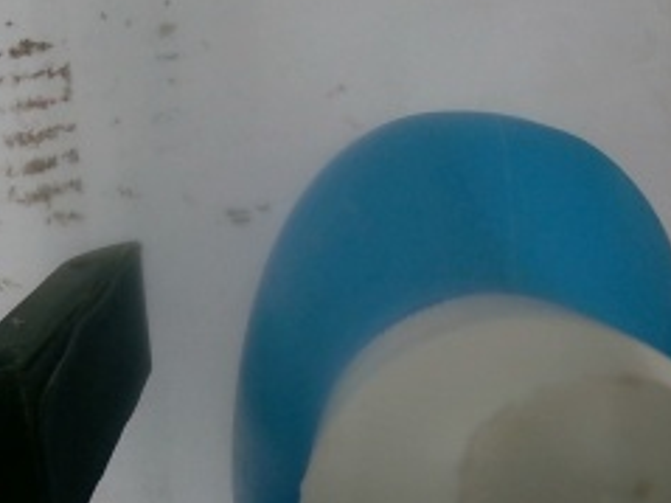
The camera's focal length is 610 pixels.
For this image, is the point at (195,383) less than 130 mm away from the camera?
No.
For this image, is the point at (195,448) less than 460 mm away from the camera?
Yes.
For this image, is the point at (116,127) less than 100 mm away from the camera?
No.
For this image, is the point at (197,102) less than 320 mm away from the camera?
Yes.
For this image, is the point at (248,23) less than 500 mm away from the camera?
Yes.
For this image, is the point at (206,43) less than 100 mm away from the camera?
No.
